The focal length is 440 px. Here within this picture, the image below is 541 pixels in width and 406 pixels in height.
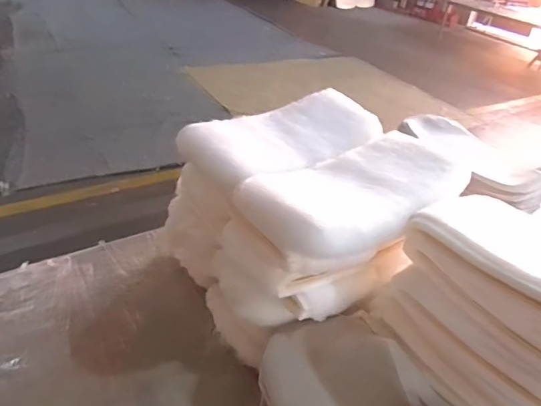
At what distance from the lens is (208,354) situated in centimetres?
88.9

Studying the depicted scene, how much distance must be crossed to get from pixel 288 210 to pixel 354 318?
11.16 inches

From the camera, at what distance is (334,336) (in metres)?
0.778

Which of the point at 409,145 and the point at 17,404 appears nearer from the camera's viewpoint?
the point at 17,404

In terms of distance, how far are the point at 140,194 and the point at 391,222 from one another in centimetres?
212.2

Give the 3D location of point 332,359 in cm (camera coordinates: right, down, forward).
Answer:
(10.6, 26.8, 74.7)

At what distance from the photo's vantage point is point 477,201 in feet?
2.749

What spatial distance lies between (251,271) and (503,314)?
1.349 feet

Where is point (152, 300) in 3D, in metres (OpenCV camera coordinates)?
(-0.266, 0.221, 0.986)

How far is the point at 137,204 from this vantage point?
2.543 metres

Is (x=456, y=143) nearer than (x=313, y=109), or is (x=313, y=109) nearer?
(x=313, y=109)

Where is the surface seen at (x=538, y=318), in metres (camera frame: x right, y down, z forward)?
(0.388, 0.168, 0.632)

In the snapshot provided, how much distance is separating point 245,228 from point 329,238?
0.560 ft

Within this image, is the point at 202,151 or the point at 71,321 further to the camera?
the point at 71,321

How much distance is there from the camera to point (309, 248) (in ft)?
2.161

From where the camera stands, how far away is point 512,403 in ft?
2.145

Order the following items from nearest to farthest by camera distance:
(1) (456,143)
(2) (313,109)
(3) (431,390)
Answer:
(3) (431,390) → (2) (313,109) → (1) (456,143)

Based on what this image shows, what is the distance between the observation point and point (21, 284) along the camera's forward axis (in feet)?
3.246

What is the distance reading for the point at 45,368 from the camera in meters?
0.819

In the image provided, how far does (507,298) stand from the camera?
2.182 ft

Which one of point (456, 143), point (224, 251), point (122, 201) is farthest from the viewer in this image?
point (122, 201)

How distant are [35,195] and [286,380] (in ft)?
7.915

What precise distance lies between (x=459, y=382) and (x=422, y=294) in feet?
0.488
